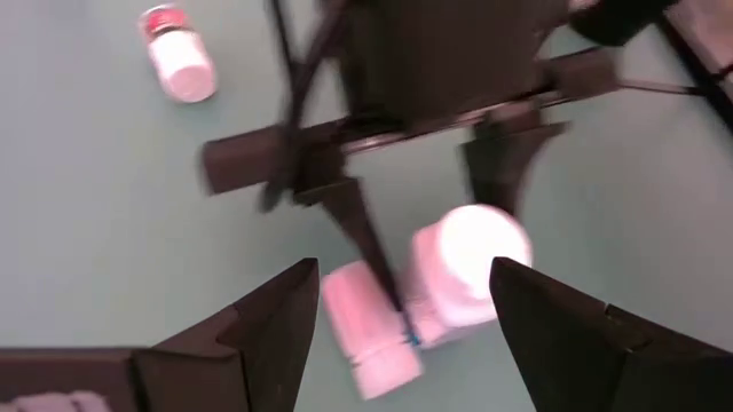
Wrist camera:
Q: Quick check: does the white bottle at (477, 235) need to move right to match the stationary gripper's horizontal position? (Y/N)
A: N.
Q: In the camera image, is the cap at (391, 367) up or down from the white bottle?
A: Down.
